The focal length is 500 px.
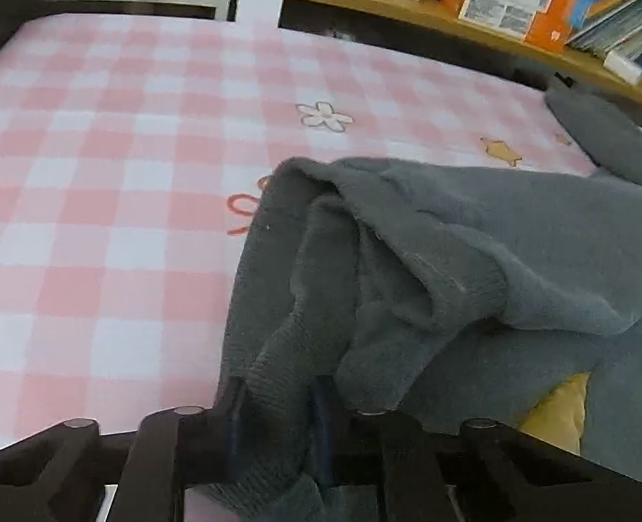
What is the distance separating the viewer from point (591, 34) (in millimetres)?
542

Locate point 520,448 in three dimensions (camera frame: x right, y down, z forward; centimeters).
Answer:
(3.7, 3.4, 8.3)

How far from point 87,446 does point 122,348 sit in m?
0.10

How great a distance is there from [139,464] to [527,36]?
0.56 m

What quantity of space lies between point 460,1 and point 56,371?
0.49 m

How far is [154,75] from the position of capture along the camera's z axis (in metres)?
0.32

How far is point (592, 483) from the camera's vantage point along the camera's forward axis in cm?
6.8

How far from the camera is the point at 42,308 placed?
0.18 meters

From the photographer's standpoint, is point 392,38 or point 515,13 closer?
point 515,13

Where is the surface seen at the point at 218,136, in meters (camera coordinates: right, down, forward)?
(-0.059, -0.073, 0.283)

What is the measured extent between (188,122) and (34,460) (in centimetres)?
24.5

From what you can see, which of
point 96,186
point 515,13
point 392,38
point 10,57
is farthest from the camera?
point 392,38

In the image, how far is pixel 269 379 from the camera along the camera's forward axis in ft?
0.42

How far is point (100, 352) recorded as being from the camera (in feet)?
0.57

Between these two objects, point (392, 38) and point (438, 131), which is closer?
point (438, 131)

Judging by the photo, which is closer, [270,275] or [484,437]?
[484,437]

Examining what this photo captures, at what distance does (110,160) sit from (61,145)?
32 millimetres

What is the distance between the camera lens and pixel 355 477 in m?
0.09

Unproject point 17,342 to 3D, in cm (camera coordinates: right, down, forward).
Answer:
(-11.4, 3.1, 16.4)

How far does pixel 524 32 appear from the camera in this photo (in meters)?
0.48

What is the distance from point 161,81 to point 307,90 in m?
0.10

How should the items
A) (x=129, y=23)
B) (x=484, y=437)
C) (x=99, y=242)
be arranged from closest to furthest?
1. (x=484, y=437)
2. (x=99, y=242)
3. (x=129, y=23)

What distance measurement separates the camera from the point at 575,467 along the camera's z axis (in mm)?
75
